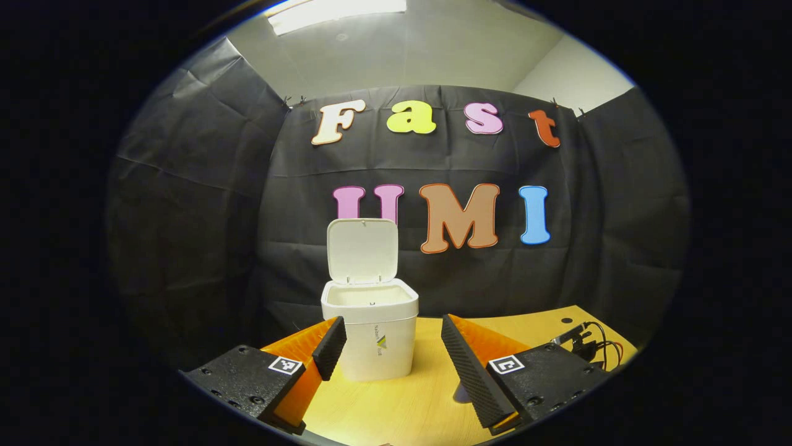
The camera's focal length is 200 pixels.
Judging by the image, how wide do you think the lid is? Tell me briefly.
=> Just about 189 millimeters.
